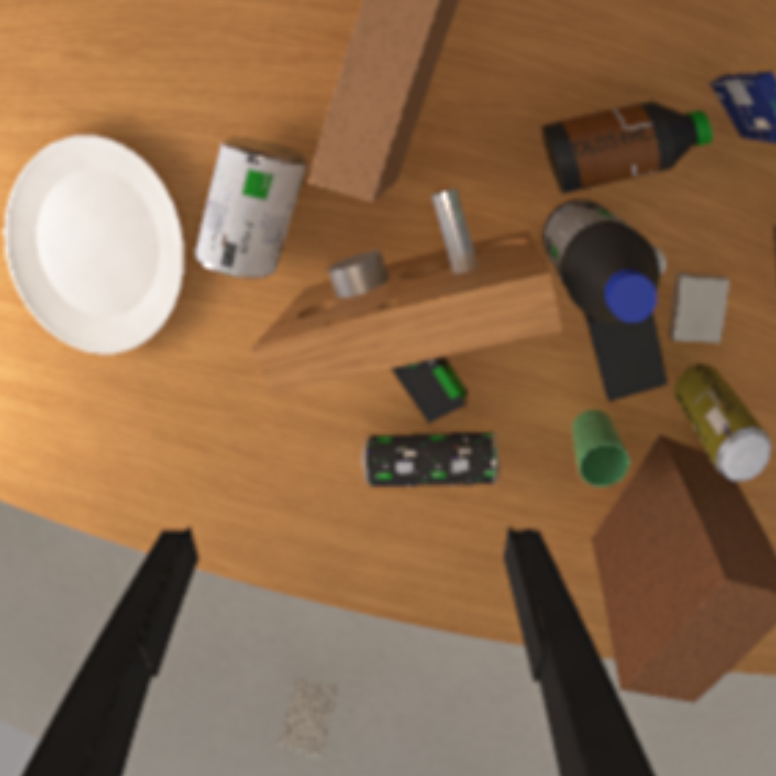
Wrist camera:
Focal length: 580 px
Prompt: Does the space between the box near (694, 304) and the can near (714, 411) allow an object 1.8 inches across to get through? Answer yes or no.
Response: no

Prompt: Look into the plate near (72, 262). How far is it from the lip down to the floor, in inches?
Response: 0.7

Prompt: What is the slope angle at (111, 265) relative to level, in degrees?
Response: 0

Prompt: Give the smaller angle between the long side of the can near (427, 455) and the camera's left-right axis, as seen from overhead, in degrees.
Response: 7

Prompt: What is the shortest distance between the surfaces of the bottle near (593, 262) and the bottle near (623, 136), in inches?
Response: 0.5

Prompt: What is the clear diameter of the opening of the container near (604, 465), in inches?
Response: 1.8

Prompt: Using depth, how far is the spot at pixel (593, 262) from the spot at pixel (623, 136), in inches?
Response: 5.0

